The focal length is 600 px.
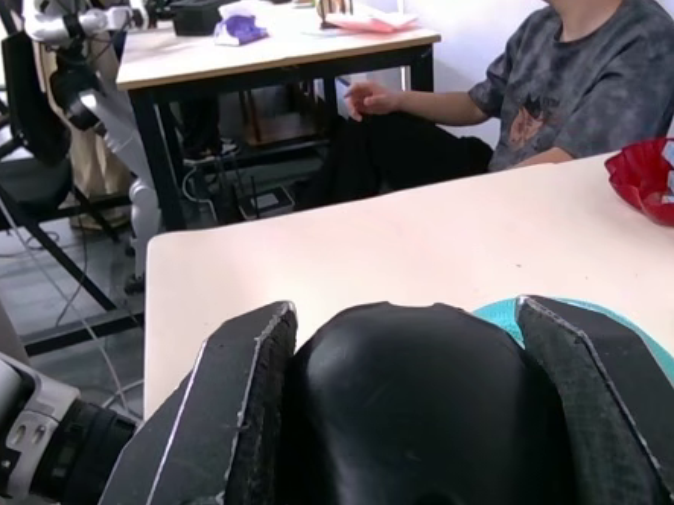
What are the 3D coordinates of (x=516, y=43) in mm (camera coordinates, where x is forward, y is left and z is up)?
(1351, -403, 469)

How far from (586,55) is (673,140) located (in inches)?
15.92

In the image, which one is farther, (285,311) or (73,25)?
(73,25)

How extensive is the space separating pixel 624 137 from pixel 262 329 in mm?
1072

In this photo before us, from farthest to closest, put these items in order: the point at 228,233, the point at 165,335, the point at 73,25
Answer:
the point at 73,25 > the point at 228,233 > the point at 165,335

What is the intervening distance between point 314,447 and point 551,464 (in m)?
0.03

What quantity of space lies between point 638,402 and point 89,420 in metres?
0.33

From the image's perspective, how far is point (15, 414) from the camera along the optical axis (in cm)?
32.7

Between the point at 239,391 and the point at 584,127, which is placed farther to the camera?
the point at 584,127

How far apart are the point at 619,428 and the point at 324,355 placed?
0.122 ft

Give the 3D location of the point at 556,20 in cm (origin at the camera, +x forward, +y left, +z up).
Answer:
(123.4, -45.0, 47.6)

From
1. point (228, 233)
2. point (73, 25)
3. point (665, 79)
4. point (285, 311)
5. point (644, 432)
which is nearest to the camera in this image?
point (644, 432)

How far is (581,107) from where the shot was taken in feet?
3.50

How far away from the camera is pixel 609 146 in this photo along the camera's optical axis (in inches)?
40.07

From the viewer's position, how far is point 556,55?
3.984ft

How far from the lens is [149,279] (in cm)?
70.7

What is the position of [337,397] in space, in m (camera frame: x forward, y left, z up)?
(0.075, 0.000, -0.018)

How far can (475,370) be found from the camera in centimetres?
7.6

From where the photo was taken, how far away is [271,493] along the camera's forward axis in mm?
72

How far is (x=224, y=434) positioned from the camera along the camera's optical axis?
62mm

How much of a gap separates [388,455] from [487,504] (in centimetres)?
1.2

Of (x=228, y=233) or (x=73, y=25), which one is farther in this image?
(x=73, y=25)

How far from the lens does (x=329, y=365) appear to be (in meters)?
0.08
